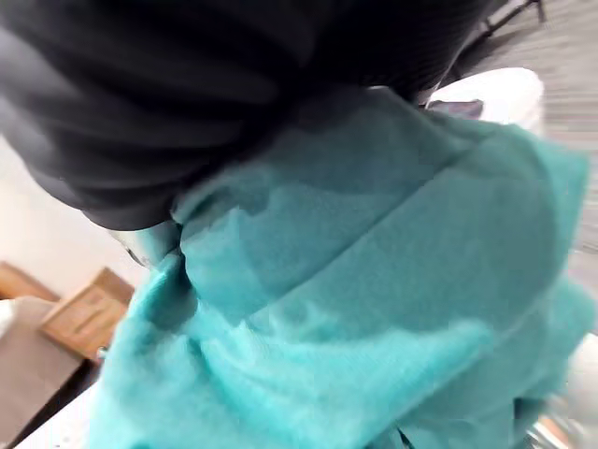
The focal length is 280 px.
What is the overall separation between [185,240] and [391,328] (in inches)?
2.16

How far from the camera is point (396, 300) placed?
0.207 feet

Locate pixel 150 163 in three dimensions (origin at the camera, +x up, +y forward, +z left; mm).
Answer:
(15, 60, 30)

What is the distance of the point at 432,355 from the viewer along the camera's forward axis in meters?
0.061

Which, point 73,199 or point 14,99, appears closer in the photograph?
point 14,99

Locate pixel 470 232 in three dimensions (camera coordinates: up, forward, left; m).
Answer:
(0.001, 0.062, -0.039)

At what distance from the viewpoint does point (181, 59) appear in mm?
45

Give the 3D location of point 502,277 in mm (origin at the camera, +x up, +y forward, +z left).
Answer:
(-9, 62, -46)

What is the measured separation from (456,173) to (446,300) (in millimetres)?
28

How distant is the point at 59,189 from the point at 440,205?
85 millimetres

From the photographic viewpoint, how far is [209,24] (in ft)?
0.138

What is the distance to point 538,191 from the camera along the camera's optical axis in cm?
6.1

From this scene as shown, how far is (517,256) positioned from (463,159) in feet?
0.081

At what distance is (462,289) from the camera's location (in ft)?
0.203

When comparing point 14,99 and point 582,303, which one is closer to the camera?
point 14,99

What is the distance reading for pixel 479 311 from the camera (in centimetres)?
6.2

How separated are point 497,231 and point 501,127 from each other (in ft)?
0.079

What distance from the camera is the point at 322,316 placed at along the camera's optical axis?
2.56 inches

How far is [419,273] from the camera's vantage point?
0.062 metres
